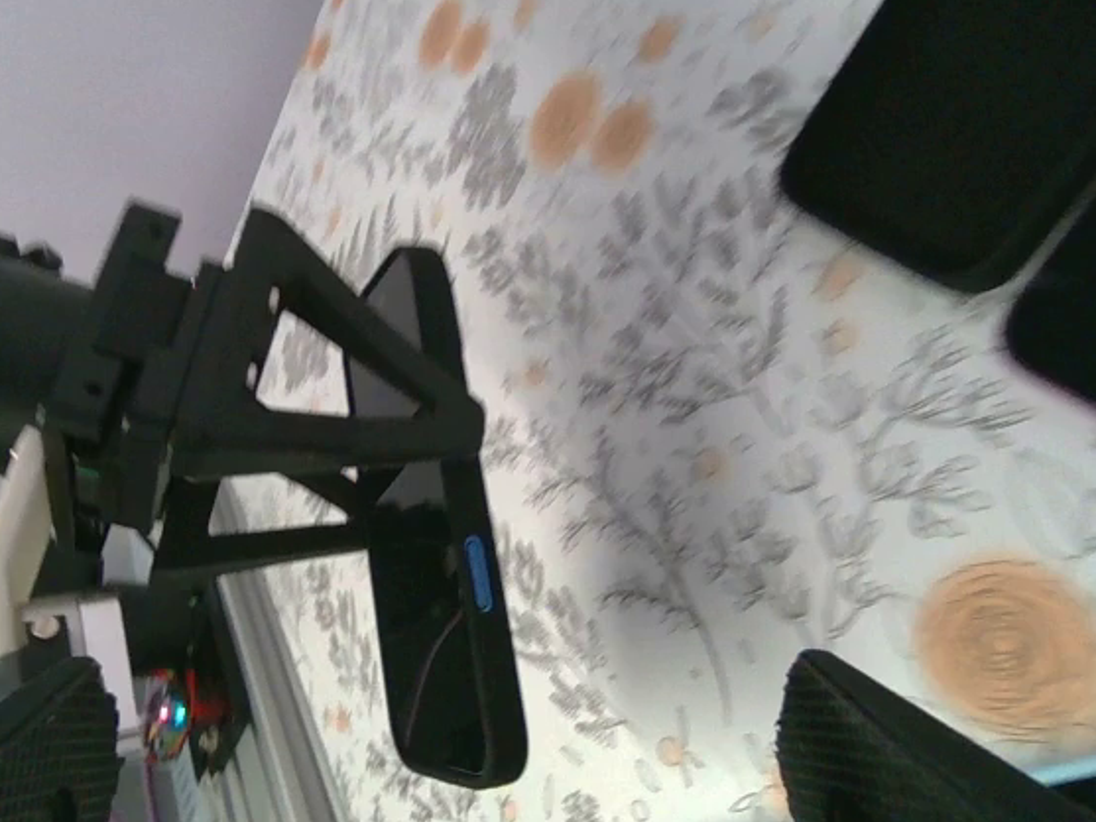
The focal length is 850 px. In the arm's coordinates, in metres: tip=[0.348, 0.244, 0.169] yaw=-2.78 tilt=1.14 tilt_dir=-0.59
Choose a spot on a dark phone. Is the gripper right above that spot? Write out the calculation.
Dark phone: pixel (437, 587)
Going straight down, the gripper lands at: (1036, 734)
Error right in the picture: about -0.105 m
Error up in the picture: about 0.038 m
Picture right, in the arm's axes = (cos(yaw), sin(yaw)) = (cos(-2.78), sin(-2.78)) = (-0.935, -0.354)
Picture up, in the arm's axes = (-sin(yaw), cos(yaw)) = (0.354, -0.935)
Move = error right * picture right + error up * picture up = -0.105 * (-0.935, -0.354) + 0.038 * (0.354, -0.935) = (0.112, 0.002) m
New position = tip + move = (0.348, 0.244) + (0.112, 0.002) = (0.460, 0.246) m
Length of the move = sqrt(0.112^2 + 0.002^2) = 0.112 m
Lined up (within 0.02 m)? 0.112 >= 0.02, so no
